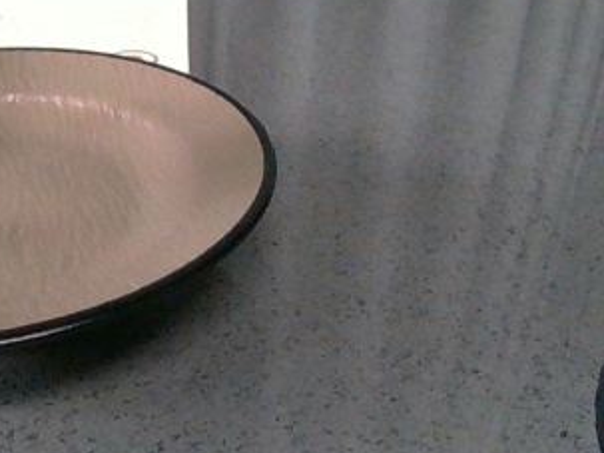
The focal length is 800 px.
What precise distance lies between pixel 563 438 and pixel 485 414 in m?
0.024

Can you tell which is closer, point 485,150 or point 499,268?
point 499,268

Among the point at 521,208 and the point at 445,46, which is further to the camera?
the point at 445,46

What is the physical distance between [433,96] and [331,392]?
28.2cm

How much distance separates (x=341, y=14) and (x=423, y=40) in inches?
3.09

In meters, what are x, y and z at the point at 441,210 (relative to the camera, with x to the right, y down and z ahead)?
(0.063, -0.008, 0.381)

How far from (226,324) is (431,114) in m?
0.237

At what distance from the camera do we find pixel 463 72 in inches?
21.42

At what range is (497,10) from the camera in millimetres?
680

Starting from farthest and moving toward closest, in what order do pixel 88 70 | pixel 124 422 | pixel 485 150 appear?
pixel 485 150
pixel 88 70
pixel 124 422

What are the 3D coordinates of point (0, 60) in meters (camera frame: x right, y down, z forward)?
(-0.146, -0.081, 0.369)

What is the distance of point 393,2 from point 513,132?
258 millimetres

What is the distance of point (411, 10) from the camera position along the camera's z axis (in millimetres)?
666

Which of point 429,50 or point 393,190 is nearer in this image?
point 393,190

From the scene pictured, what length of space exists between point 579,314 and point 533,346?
0.032 metres

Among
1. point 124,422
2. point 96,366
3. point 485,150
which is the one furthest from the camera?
point 485,150

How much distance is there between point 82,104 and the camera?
36.2 centimetres

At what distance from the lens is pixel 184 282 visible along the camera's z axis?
23.4 centimetres

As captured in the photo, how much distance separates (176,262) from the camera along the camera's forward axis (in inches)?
9.59

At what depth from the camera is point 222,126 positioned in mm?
330

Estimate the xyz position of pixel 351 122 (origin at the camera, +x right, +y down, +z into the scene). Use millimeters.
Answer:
(27, -59, 459)

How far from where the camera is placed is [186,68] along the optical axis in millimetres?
500

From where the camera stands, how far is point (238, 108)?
0.336 metres
